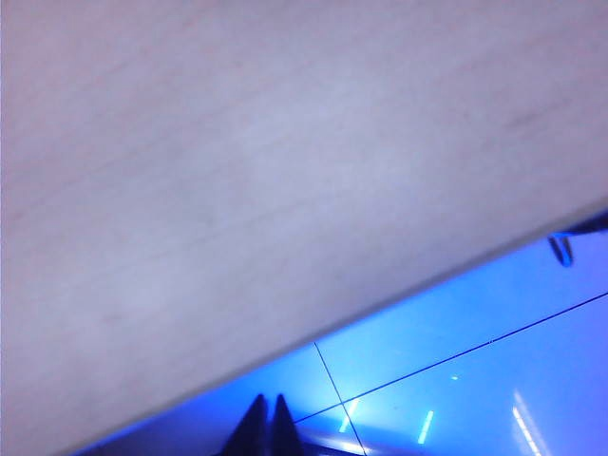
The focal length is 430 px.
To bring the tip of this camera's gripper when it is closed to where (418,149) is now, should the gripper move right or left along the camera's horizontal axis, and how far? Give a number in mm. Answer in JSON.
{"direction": "right", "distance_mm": 26}

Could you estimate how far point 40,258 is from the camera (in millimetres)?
96

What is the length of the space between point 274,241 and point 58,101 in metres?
0.061

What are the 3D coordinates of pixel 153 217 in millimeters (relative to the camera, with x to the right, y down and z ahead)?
(-31, -2, 85)

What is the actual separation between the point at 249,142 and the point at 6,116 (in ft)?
0.214

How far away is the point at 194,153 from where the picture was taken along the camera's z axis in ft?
0.271

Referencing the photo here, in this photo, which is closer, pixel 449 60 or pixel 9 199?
pixel 449 60

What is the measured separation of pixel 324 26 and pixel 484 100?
0.097 ft

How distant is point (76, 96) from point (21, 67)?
0.020m

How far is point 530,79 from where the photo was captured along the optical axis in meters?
0.063

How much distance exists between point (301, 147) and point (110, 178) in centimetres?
4.2

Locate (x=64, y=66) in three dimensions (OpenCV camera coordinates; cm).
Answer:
(-5.4, -3.5, 9.5)

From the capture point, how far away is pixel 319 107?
0.242 ft

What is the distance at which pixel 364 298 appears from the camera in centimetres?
7.1

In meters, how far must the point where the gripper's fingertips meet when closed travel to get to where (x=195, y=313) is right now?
0.028

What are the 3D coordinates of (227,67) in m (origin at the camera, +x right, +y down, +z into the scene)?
(-0.015, -0.029, 0.080)

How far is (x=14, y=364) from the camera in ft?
0.321

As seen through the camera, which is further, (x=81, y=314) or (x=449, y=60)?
(x=81, y=314)

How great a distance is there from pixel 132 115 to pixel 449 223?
0.214ft

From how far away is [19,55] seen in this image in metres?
0.100

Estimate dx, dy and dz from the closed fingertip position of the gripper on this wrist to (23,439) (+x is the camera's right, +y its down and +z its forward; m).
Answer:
(-0.055, 0.011, 0.001)

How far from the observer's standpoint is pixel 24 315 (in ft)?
0.319

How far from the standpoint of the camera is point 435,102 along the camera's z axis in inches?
2.64
